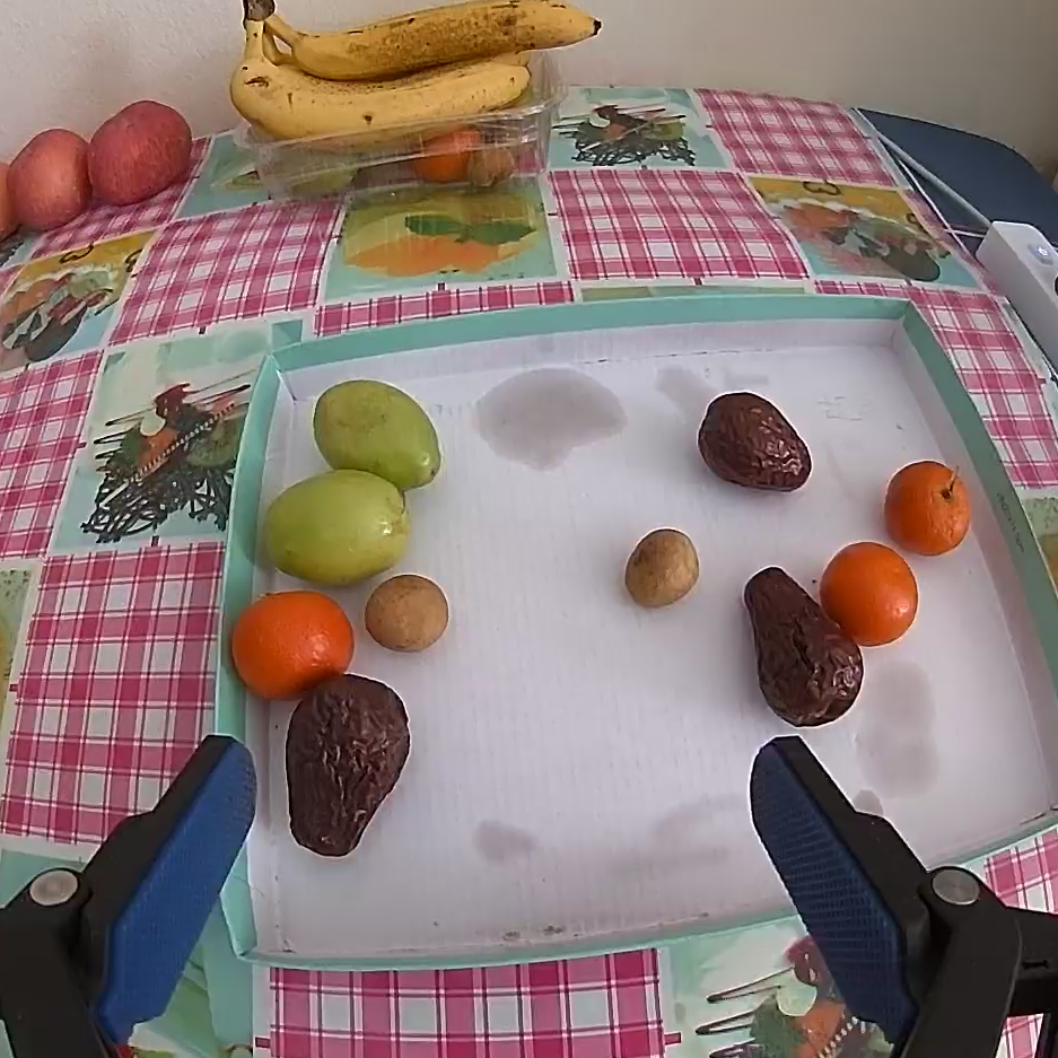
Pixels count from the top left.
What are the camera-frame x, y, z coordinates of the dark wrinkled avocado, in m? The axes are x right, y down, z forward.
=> (-0.043, 0.058, 0.191)
